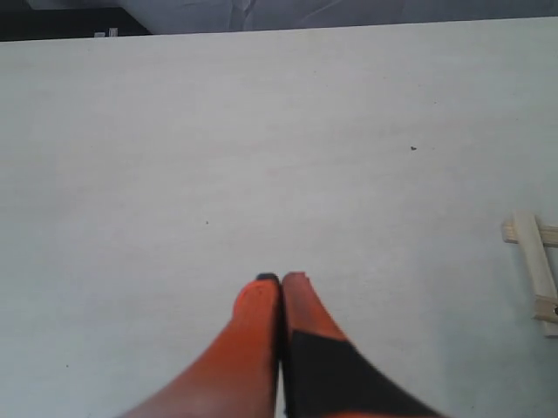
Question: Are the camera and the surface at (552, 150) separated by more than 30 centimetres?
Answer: yes

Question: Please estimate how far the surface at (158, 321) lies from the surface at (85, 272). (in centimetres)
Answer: 7.8 centimetres

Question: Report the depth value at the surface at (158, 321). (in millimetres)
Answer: 342 millimetres

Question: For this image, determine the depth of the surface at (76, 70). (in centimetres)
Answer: 48.7 centimetres

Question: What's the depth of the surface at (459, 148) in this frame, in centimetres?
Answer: 45.0 centimetres

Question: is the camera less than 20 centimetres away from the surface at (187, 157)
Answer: no

